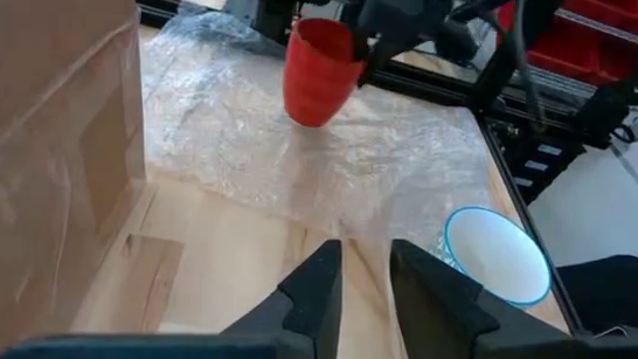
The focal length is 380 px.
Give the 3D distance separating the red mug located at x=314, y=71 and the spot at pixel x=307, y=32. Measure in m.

I'd say 0.048 metres.

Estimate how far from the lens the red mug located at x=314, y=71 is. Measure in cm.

Roughly 38.7 centimetres from the viewpoint.

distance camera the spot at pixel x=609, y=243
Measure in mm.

Estimated at 1722 millimetres.

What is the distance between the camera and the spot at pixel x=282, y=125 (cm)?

47.8 centimetres.

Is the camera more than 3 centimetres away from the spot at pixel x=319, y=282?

yes

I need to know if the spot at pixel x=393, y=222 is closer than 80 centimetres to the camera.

yes

